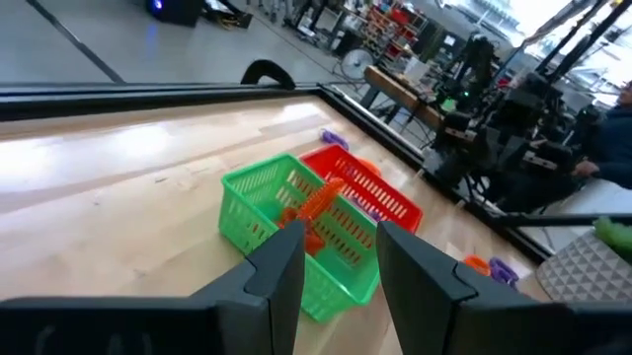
1. i need the depth for the spot at pixel x=337, y=162
Report lengths in inches.
17.5
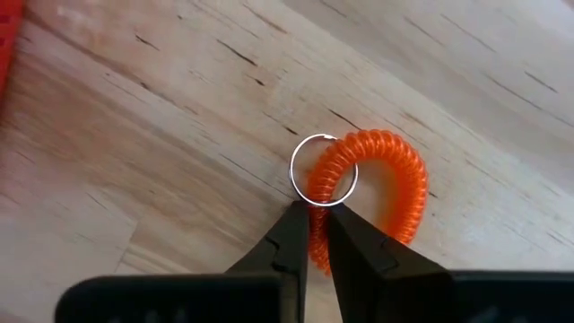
2. i need the depth for the spot at pixel x=26, y=244
Report lengths in inches.
4.3
